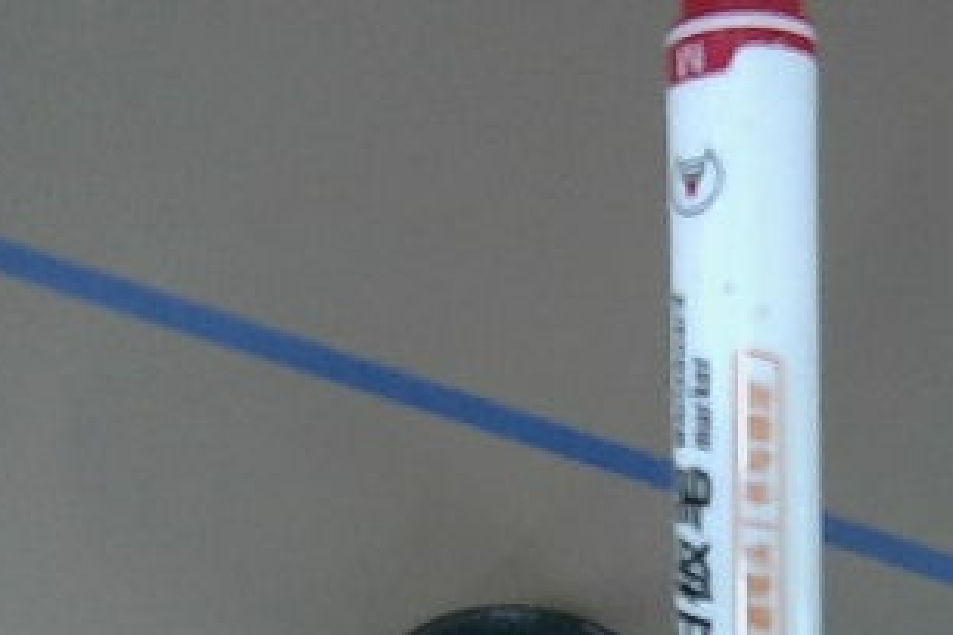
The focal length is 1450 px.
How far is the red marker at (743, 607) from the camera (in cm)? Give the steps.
True size: about 1.3 cm
Endpoints: (676, 608), (819, 606)
Apparent size = sqrt((819 - 676)^2 + (608 - 606)^2) = 143 px
Depth = focal length * true size / apparent size = 1450 * 1.3 / 143 = 13.2 cm
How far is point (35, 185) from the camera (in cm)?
32.9
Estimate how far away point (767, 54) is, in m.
0.126
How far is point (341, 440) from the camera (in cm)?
38.2
